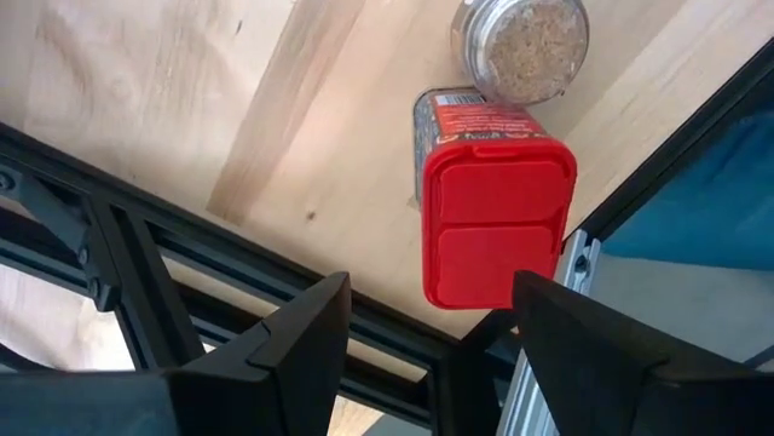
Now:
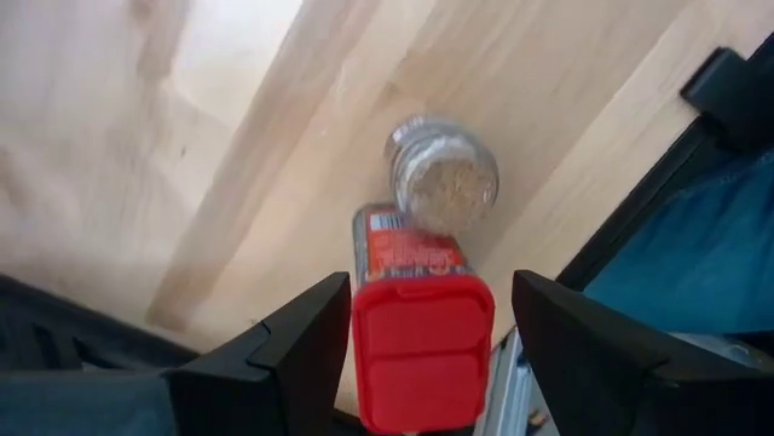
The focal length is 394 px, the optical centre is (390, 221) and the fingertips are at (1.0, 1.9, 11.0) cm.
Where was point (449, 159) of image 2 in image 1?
[538, 4]
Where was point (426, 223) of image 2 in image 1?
[504, 87]
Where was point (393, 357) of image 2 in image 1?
[464, 225]
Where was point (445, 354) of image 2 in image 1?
[519, 224]
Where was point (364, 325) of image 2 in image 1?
[436, 189]
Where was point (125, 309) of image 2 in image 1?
[187, 200]
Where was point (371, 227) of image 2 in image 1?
[438, 103]
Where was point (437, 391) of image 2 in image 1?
[506, 265]
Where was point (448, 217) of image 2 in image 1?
[529, 78]
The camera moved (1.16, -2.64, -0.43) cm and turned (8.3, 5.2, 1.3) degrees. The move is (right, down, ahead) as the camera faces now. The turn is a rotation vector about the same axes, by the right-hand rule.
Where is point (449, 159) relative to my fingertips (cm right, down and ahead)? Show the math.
Same point in image 1: (538, 4)
Lens distortion: small
With the camera's turn undone = (538, 4) rotated by (-8.3, -5.2, -1.3) degrees = (487, 76)
Disparity in y = 76 − 159 = -83 px
Pixels from centre = 76 − 221 = -145 px
Depth = (focal length × move down − pixels from centre × move ahead) ÷ disparity = (394 × (-2.64) − (-145) × (-0.43)) ÷ (-83) = (-1040.16 − 62.35) ÷ (-83) = -1102.51 ÷ (-83) = 13.3 cm
Right of the camera = (x − centre x) × depth ÷ focal length = (449 − 390) × 13.3 ÷ 394 = 2.0 cm
Down from the camera = (y − centre y) × depth ÷ focal length = (159 − 221) × 13.3 ÷ 394 = -2.1 cm
From the fingertips = (right, down, depth) − fingertips = (2.0, -2.1, 13.3) − (1.0, 1.9, 11.0) = (1.0, -4.0, 2.3) cm
Would closing now pinch that exact spot? no
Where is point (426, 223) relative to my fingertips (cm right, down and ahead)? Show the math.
Same point in image 1: (504, 87)
Lens distortion: small
With the camera's turn undone = (504, 87) rotated by (-8.3, -5.2, -1.3) degrees = (460, 148)
Disparity in y = 148 − 223 = -75 px
Pixels from centre = 148 − 221 = -73 px
Depth = (focal length × move down − pixels from centre × move ahead) ÷ disparity = (394 × (-2.64) − (-73) × (-0.43)) ÷ (-75) = (-1040.16 − 31.39) ÷ (-75) = -1071.55 ÷ (-75) = 14.3 cm
Right of the camera = (x − centre x) × depth ÷ focal length = (426 − 390) × 14.3 ÷ 394 = 1.3 cm
Down from the camera = (y − centre y) × depth ÷ focal length = (223 − 221) × 14.3 ÷ 394 = 0.1 cm
From the fingertips = (right, down, depth) − fingertips = (1.3, 0.1, 14.3) − (1.0, 1.9, 11.0) = (0.3, -1.8, 3.3) cm
Would closing now pinch that exact spot? no
